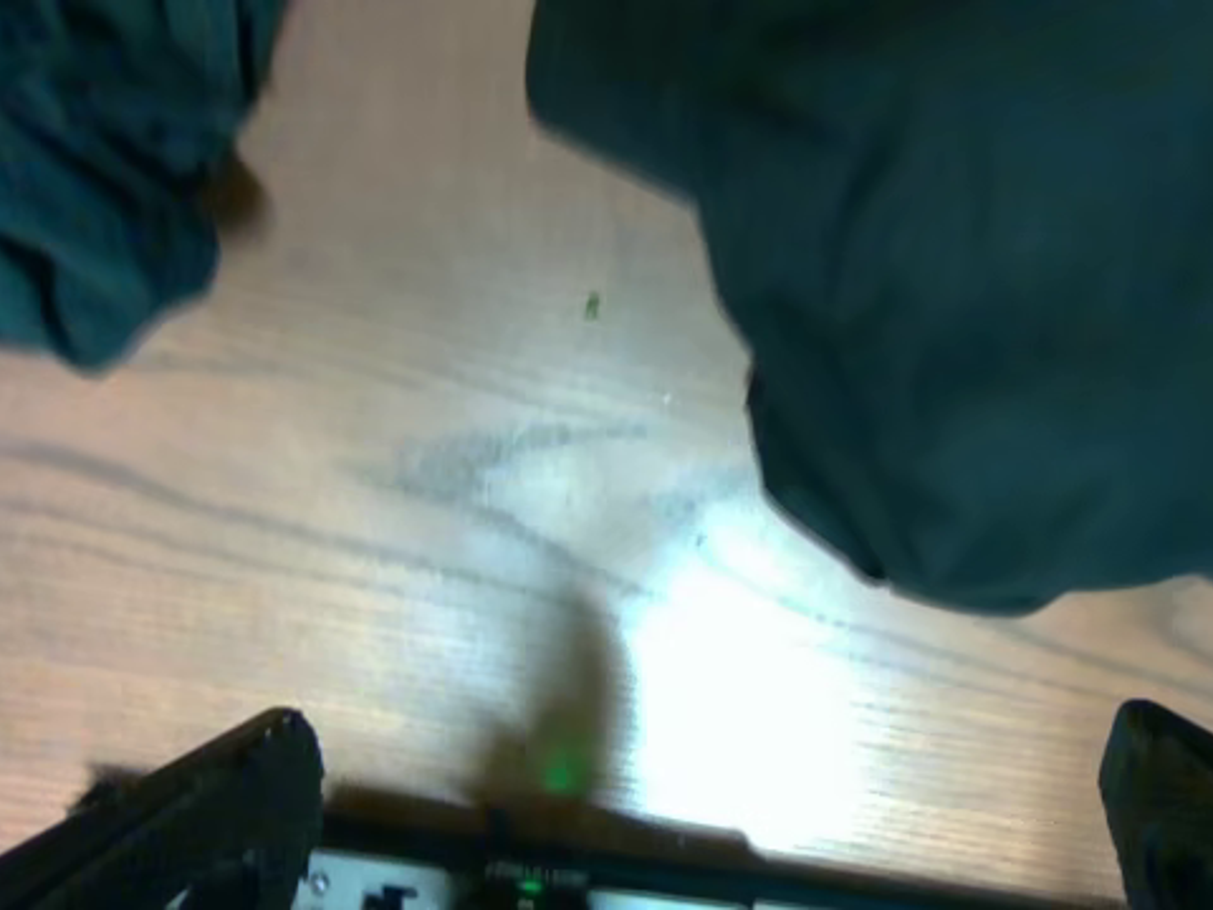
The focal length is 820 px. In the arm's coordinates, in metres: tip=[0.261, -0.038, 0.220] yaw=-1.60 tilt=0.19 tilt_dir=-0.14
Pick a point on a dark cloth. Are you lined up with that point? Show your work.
Dark cloth: at (61, 102)
Spot straight below the gripper: (679, 384)
Gap right in the image ≈ -0.181 m
Gap up in the image ≈ 0.092 m
Image right, in the arm's axes = (cos(yaw), sin(yaw)) = (cos(-1.60), sin(-1.60)) = (-0.029, -1.000)
Image up, in the arm's axes = (-sin(yaw), cos(yaw)) = (1.000, -0.029)
Move = gap right * image right + gap up * image up = -0.181 * (-0.029, -1.000) + 0.092 * (1.000, -0.029) = (0.097, 0.178) m
New position = tip + move = (0.261, -0.038) + (0.097, 0.178) = (0.358, 0.140) m
Distance to move = sqrt(0.097^2 + 0.178^2) = 0.203 m
Lined up (within 0.02 m)? 0.203 >= 0.02, so no
